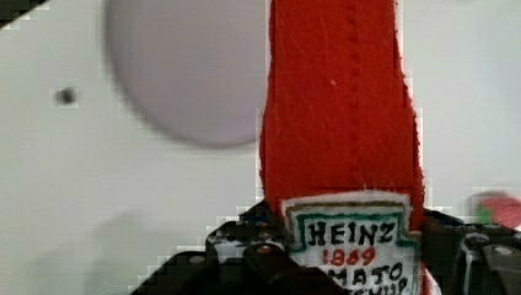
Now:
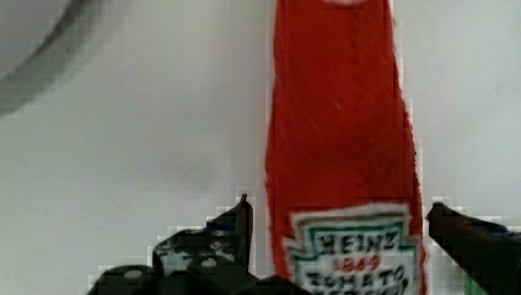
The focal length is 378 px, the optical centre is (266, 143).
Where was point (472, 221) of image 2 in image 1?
on the gripper
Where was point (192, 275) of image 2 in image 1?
on the gripper
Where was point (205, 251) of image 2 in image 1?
on the gripper
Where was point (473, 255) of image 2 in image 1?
on the gripper
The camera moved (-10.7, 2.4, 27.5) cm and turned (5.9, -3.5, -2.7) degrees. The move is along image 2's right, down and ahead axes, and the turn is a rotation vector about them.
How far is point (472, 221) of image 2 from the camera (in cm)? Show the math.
Match in image 1: it moves with the camera, so can't triangulate
Depth by eye ≈ 14.1 cm
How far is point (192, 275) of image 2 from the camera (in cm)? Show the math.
Match in image 1: it moves with the camera, so can't triangulate
Depth by eye ≈ 10.1 cm
